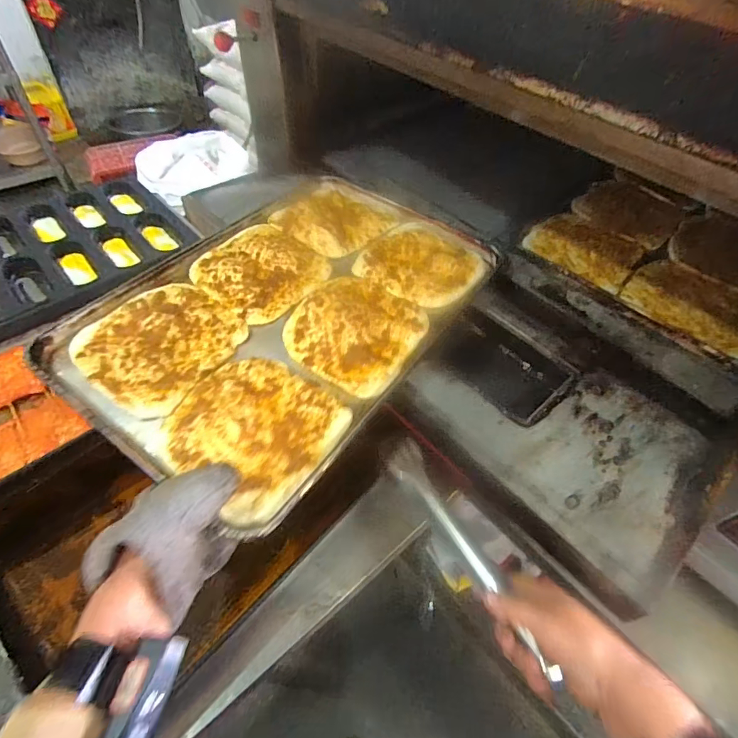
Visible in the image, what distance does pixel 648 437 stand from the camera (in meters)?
0.538

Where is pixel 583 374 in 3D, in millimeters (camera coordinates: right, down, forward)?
(303, 8, 600)

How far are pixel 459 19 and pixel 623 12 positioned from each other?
188mm

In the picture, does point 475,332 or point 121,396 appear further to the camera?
point 475,332

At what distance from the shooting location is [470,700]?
3.442ft

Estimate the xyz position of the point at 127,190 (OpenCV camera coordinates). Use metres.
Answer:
(-0.686, -0.507, 1.210)

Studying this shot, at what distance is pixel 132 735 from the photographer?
290mm

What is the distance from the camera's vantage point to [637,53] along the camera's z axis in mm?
377

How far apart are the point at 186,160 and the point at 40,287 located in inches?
31.98

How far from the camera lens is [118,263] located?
0.994 meters

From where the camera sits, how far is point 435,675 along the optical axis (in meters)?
1.085

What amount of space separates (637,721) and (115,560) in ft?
1.396

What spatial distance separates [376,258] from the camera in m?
0.696

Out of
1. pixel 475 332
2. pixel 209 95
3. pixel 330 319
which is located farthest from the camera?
pixel 209 95

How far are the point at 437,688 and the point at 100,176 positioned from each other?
74.61 inches

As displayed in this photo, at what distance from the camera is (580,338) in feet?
2.118

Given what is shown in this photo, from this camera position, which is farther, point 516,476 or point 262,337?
point 262,337

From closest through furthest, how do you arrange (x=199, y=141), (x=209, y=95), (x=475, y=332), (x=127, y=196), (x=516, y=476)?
(x=516, y=476) → (x=475, y=332) → (x=127, y=196) → (x=199, y=141) → (x=209, y=95)

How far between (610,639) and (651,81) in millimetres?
479

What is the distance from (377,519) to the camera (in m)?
0.712

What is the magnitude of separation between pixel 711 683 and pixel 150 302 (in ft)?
3.218

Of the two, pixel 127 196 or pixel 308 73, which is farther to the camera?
pixel 127 196

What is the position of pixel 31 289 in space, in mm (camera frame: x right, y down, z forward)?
(-733, -172, 924)
